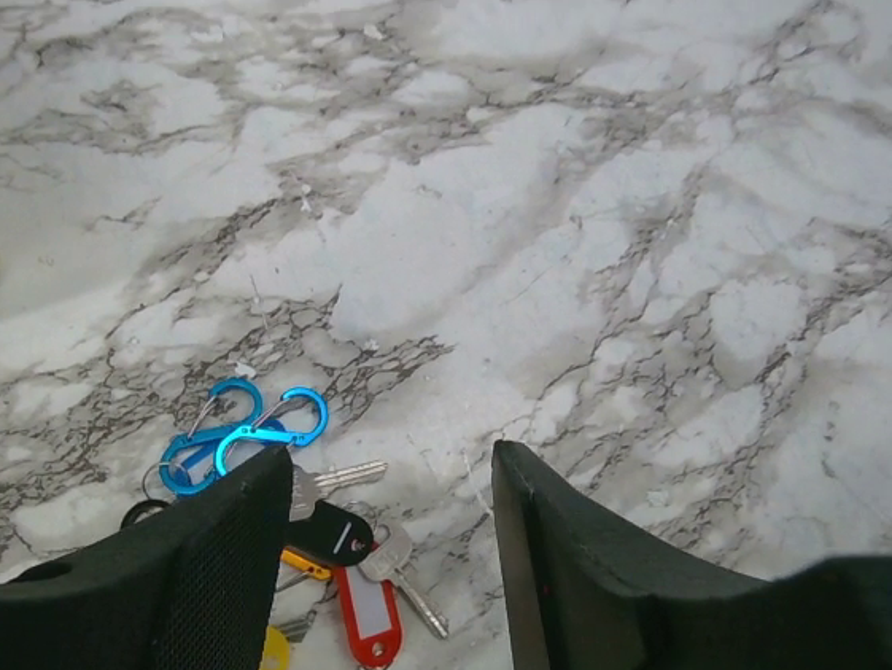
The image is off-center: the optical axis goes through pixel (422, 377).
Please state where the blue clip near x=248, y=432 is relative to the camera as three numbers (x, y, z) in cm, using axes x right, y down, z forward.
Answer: (-6.9, 2.2, 24.9)
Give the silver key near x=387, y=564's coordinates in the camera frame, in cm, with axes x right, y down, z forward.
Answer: (-1.4, 7.3, 24.5)
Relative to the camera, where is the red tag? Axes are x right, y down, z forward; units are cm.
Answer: (-2.0, 8.6, 23.9)
